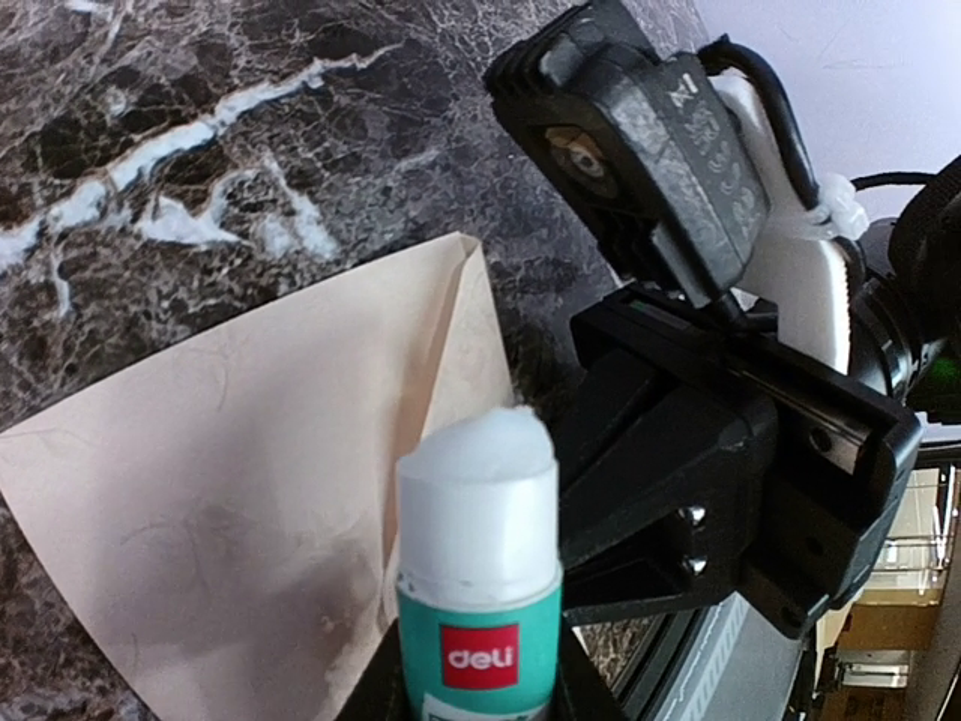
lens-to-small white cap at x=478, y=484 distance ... 5.6 cm
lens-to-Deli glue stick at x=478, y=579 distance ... 5.7 cm
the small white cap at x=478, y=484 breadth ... 1.9 cm
